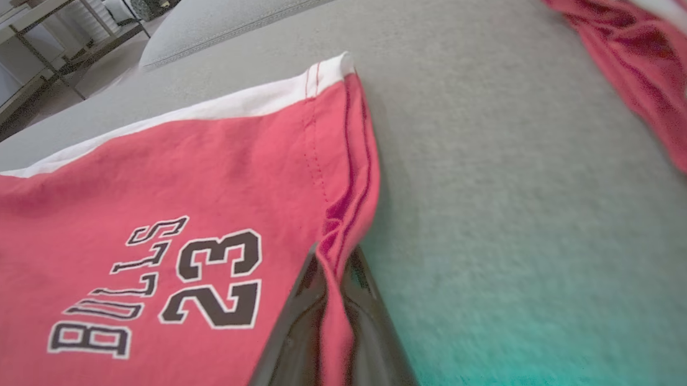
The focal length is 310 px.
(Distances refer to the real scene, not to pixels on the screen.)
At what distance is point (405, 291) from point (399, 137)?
0.065m

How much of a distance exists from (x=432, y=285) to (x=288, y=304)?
4.3 centimetres

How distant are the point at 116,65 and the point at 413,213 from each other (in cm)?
257.6

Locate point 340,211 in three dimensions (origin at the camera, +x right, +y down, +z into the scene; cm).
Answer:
(-0.1, 0.6, 10.0)

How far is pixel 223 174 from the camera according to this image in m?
0.124

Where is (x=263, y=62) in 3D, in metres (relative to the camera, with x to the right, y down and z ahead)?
(-0.057, -0.091, 0.224)

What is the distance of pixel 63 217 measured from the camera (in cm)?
13.9

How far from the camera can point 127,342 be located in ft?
0.292

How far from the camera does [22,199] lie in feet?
0.473

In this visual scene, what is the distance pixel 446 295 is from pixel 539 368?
0.089 ft

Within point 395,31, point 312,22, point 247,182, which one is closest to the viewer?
point 247,182

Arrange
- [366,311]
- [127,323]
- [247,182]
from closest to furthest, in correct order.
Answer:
[366,311]
[127,323]
[247,182]

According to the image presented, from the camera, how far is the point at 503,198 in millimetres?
100

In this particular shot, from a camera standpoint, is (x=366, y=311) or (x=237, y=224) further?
(x=237, y=224)

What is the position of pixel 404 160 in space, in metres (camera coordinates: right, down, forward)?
(0.023, -0.012, 0.121)

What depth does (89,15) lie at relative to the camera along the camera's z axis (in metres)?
2.550

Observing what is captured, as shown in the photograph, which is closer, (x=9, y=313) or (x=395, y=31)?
(x=9, y=313)

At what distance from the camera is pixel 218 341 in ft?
0.274

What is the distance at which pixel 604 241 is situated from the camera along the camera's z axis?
84mm

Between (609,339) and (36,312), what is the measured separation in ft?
0.586

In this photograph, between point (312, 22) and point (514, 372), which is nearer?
point (514, 372)

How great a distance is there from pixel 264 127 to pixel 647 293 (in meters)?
0.135

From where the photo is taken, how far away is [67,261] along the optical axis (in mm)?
119
